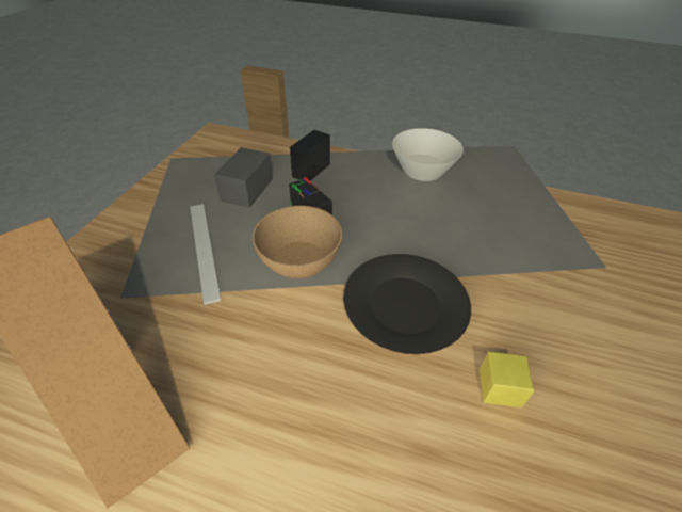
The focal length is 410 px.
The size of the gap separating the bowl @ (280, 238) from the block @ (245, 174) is 7.9 centimeters.
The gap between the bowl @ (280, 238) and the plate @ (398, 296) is 2.8 centimeters.
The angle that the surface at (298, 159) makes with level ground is 90°.
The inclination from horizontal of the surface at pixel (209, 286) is 0°.
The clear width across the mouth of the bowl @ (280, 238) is 10.5 centimeters.
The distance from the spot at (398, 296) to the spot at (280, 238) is 17.5 centimeters.
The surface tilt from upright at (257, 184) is 0°.
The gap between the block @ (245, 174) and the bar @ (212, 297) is 2.5 centimeters.
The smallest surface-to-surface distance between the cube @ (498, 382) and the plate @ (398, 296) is 3.3 centimeters.
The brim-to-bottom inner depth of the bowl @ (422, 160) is 3.7 centimeters.
